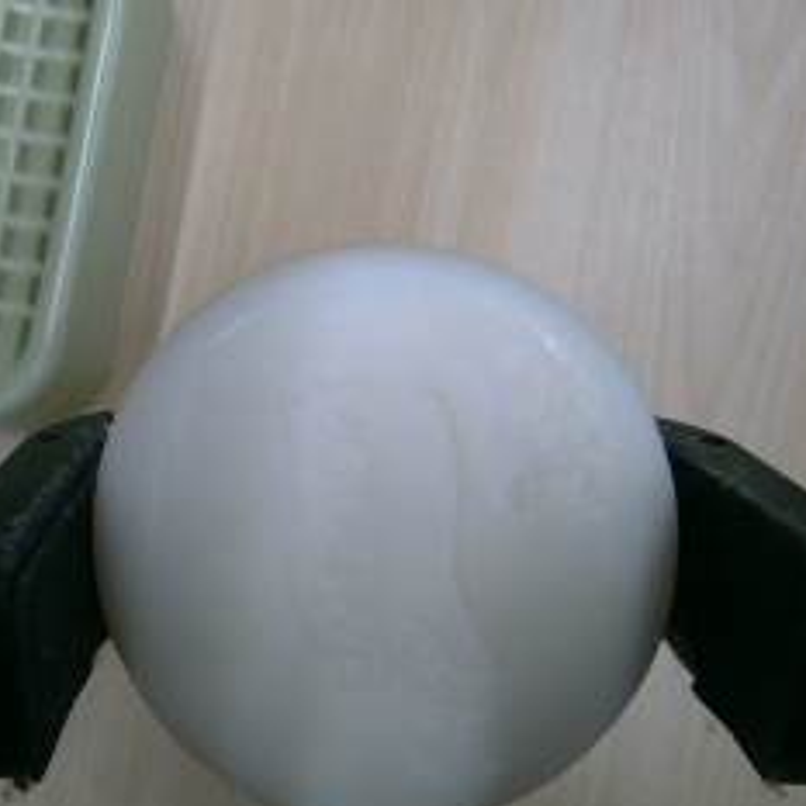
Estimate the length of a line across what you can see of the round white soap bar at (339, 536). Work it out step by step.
Actual size ~ 6.1 cm
Edges: (98, 536), (676, 536)
Apparent size = 676 - 98 = 578 px
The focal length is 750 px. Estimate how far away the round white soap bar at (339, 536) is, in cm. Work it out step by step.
Depth = focal length * actual size / apparent size = 750 * 6.1 / 578 = 7.9 cm
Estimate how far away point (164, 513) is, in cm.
7.6
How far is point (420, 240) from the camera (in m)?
0.185
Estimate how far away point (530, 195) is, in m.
0.185
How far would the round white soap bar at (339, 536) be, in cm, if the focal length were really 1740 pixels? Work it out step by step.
Depth = focal length * actual size / apparent size = 1740 * 6.1 / 578 = 18.4 cm
